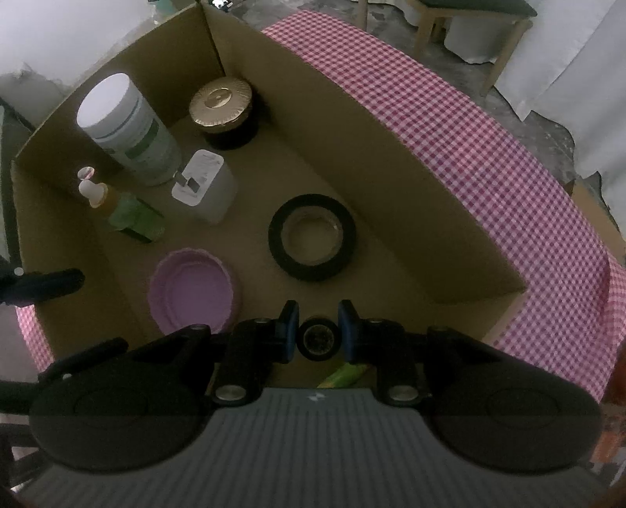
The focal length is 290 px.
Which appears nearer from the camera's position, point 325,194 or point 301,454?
point 301,454

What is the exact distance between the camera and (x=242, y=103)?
0.711 feet

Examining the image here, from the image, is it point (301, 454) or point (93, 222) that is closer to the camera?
point (301, 454)

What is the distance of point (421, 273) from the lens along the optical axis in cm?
20.7

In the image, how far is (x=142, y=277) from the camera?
0.229 metres

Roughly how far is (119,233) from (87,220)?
2.04 inches

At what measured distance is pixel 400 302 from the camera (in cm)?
21.9

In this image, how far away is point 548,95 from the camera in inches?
29.51

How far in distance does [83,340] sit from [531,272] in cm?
38.1

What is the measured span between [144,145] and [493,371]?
0.857 ft

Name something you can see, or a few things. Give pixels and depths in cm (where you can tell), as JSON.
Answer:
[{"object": "lime-green tube", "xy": [346, 374]}, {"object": "open brown cardboard box", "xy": [410, 203]}, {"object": "black tape roll", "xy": [312, 237], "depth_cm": 23.0}, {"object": "small dark cylindrical bottle", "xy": [318, 338], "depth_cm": 11.2}]

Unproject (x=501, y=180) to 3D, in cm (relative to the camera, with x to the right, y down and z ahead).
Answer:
(18.4, -6.1, 24.8)

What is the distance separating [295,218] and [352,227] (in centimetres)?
4.6

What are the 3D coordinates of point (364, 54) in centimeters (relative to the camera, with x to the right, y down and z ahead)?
(5.4, -22.7, 29.7)

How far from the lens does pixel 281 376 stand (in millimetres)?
210

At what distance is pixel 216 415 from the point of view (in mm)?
50

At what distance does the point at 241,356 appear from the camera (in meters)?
0.072

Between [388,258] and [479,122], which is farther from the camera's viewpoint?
[479,122]
